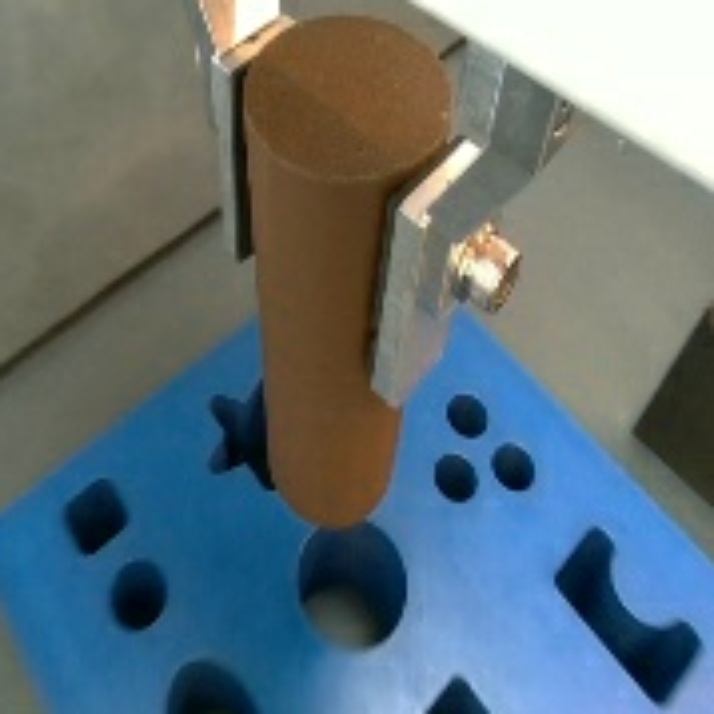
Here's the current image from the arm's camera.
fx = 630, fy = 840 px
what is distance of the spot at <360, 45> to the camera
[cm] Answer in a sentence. From the lens, the spot at <360, 45> is about 13.5 cm away.
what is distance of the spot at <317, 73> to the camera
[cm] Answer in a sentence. From the lens, the spot at <317, 73> is about 12.9 cm away.
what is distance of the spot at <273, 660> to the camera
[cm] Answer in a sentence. From the lens, the spot at <273, 660> is about 22.4 cm away.
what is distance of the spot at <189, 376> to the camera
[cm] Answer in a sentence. From the lens, the spot at <189, 376> is about 28.4 cm away.
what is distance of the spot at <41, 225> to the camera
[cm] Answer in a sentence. From the lens, the spot at <41, 225> is about 33.9 cm away.
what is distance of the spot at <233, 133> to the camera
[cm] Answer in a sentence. From the lens, the spot at <233, 133> is about 13.7 cm away.
